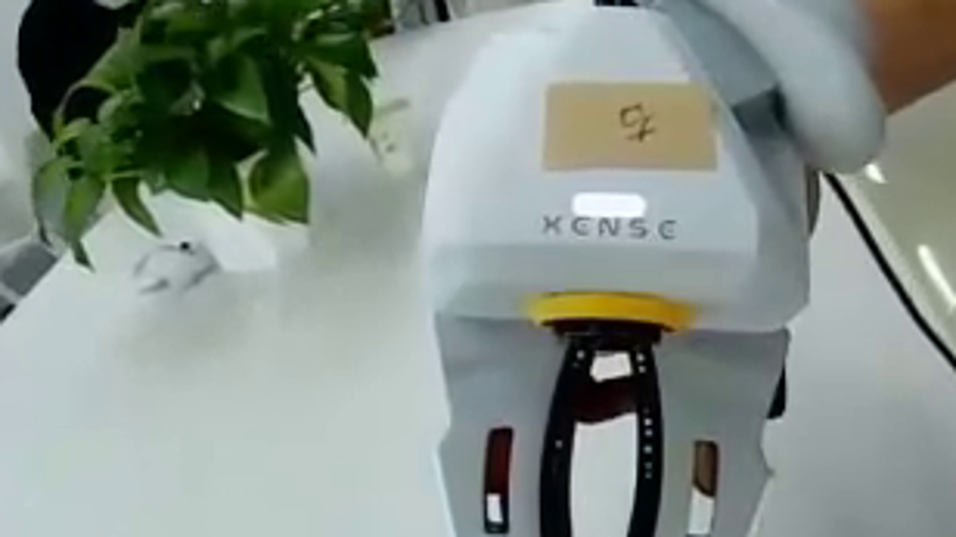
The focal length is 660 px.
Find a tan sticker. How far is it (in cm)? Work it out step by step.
Position in the image: (603, 125)
Opposite edges: (547, 125), (712, 125)
Apparent span = 712 - 547 = 165 px
Actual span: about 2.5 cm
Distance from the camera = focal length * actual span / apparent span = 660 * 2.5 / 165 = 10.0 cm
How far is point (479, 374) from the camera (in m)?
0.157
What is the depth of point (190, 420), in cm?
47.1
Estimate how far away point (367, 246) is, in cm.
63.5
